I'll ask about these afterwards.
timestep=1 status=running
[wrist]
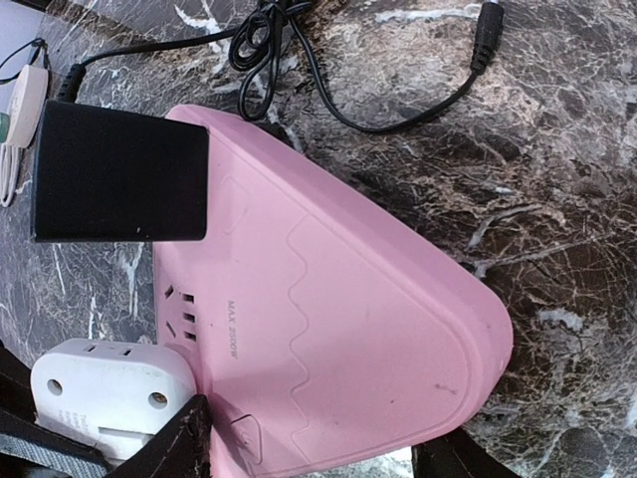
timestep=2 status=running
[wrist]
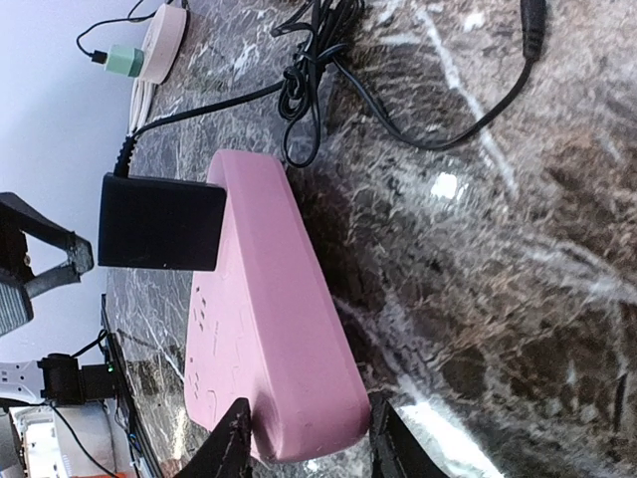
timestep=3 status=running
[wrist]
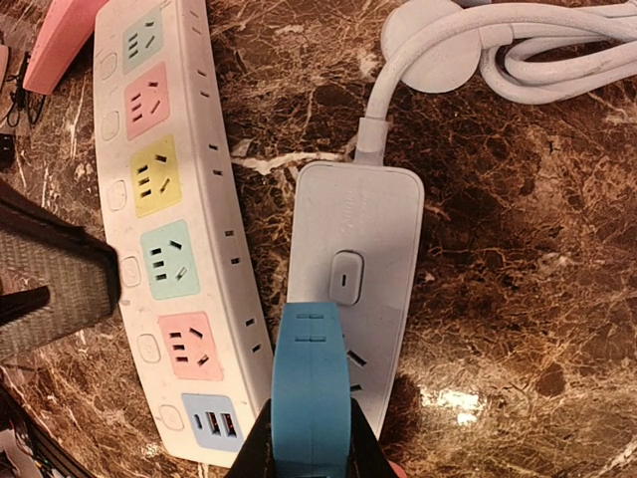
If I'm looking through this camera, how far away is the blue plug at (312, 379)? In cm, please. approx. 6.7 centimeters
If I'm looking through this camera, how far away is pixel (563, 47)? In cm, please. approx. 10.3 centimeters
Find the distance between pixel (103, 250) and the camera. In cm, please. approx. 6.9 centimeters
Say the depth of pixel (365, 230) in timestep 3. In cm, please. approx. 10.8 centimeters
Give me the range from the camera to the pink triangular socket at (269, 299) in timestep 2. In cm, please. approx. 10.5 centimeters
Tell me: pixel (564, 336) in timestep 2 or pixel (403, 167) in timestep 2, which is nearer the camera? pixel (564, 336) in timestep 2
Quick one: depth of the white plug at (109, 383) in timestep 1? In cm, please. approx. 8.2 centimeters
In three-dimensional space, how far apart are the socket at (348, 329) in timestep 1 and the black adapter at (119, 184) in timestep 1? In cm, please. approx. 6.5 centimeters
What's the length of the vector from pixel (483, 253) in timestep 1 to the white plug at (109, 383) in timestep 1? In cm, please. approx. 11.8 centimeters
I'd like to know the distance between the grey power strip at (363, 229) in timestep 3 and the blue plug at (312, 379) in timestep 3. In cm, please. approx. 5.5 centimeters
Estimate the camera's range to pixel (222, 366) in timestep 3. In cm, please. approx. 14.4 centimeters
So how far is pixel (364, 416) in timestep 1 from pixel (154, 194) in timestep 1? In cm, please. approx. 7.3 centimeters
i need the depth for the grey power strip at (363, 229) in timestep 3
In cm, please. approx. 10.8 centimeters
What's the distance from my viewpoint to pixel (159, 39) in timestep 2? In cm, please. approx. 30.2 centimeters
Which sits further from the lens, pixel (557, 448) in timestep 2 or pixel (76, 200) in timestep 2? pixel (76, 200) in timestep 2
